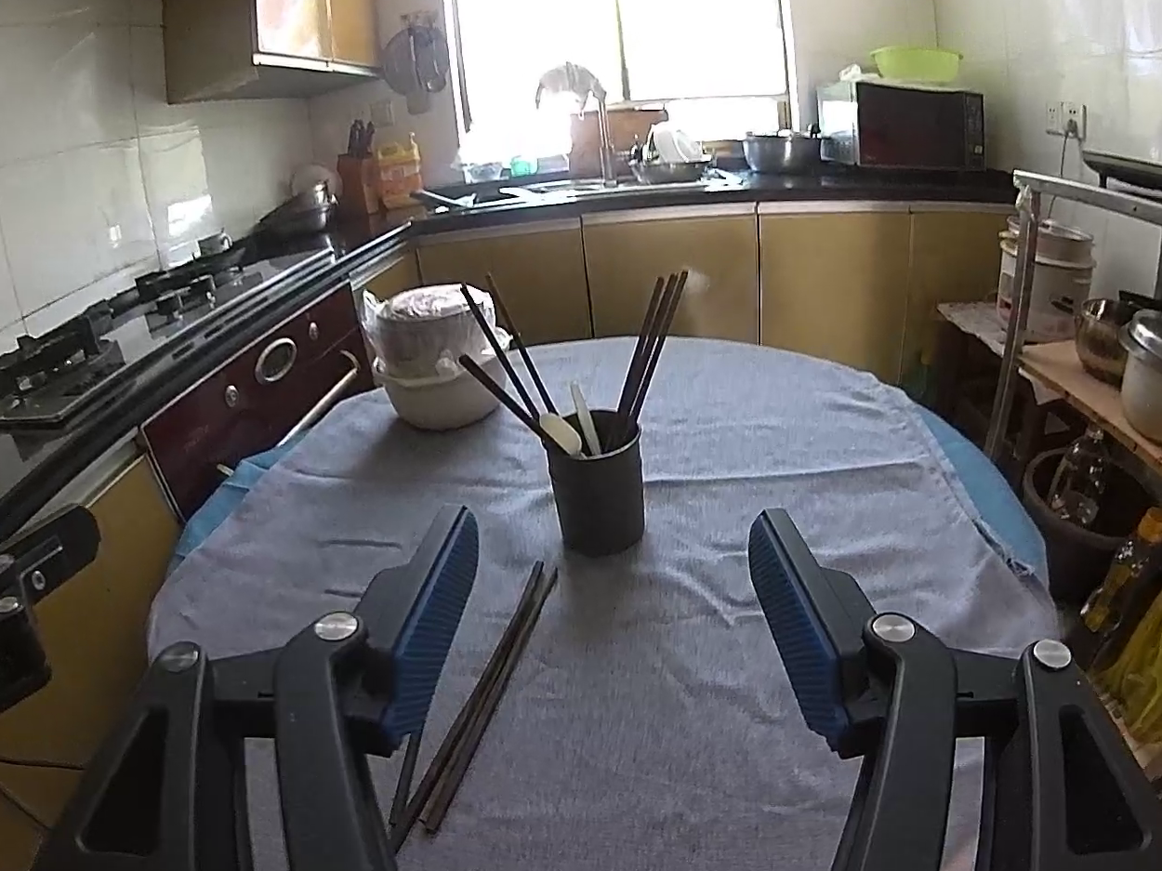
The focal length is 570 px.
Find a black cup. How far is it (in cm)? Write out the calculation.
Position in the image: (600, 491)
Endpoints: (556, 505), (642, 489)
Span in pixels = √((642 − 556)² + (505 − 489)²) = 87 px
Real span ≈ 7.2 cm
Depth = focal length × real span ÷ span in pixels = 570 × 7.2 ÷ 87 = 47.2 cm
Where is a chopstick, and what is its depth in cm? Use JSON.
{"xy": [415, 806], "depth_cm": 25.2}
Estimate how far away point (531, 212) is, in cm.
131.8
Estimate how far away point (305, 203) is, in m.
1.447
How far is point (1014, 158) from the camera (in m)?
1.275
